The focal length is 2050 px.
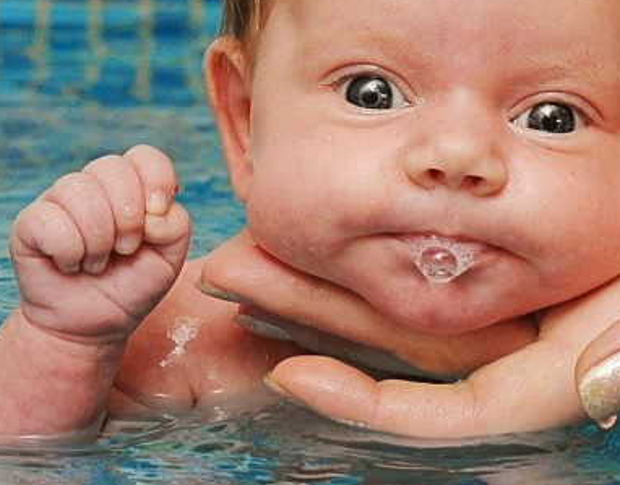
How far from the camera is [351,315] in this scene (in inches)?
75.1

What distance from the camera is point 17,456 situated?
180cm

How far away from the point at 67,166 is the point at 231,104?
117 centimetres

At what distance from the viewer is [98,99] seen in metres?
3.61

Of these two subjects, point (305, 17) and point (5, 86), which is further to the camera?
point (5, 86)

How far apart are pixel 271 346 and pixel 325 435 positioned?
27 cm

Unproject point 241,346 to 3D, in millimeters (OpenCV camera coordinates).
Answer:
(-70, 105, 2104)

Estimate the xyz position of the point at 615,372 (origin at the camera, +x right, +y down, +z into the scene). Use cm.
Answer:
(21, 9, 142)

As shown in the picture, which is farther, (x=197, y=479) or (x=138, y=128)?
(x=138, y=128)

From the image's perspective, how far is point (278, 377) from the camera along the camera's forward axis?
1.82 m

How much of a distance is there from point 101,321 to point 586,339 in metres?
0.45

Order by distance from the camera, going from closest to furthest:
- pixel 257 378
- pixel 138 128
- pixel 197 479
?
pixel 197 479
pixel 257 378
pixel 138 128

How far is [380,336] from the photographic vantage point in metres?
1.92

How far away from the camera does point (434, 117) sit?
5.80 feet

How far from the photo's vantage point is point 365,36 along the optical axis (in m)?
1.80

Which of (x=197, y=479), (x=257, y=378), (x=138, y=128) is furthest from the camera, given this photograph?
(x=138, y=128)

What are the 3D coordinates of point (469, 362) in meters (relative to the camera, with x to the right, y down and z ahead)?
(0.15, 0.12, 1.96)

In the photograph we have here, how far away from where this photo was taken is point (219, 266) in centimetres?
194

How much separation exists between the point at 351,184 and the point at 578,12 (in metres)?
0.26

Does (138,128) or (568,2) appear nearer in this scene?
(568,2)

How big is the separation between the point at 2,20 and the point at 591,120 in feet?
8.22

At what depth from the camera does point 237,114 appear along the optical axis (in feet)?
6.74

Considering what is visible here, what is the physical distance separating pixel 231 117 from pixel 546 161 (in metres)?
0.40
